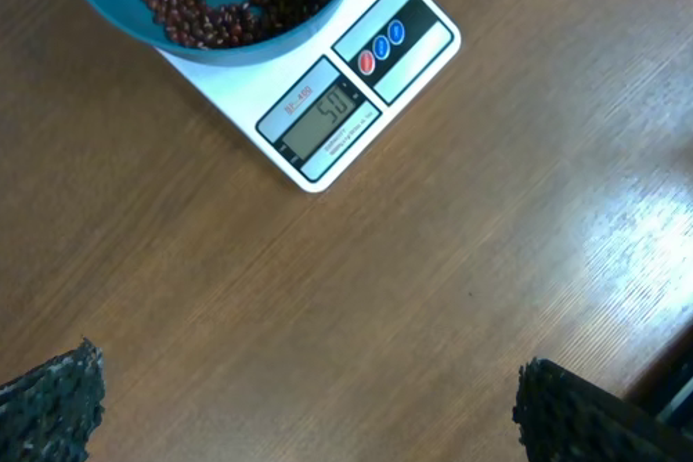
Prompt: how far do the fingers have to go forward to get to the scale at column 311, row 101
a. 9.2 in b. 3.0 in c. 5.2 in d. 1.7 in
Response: a. 9.2 in

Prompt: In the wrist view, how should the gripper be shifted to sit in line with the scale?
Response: 0.1 in to the left, 0.5 in up.

